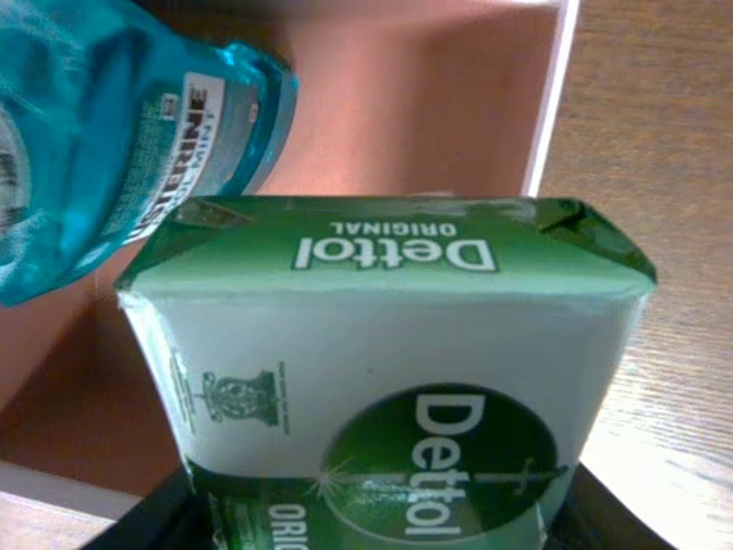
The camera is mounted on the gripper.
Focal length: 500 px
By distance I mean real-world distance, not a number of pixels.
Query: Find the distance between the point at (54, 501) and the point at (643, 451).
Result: I'd say 26.2 cm.
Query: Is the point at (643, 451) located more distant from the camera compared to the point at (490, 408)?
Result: Yes
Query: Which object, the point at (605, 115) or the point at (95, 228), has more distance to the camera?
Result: My answer is the point at (605, 115).
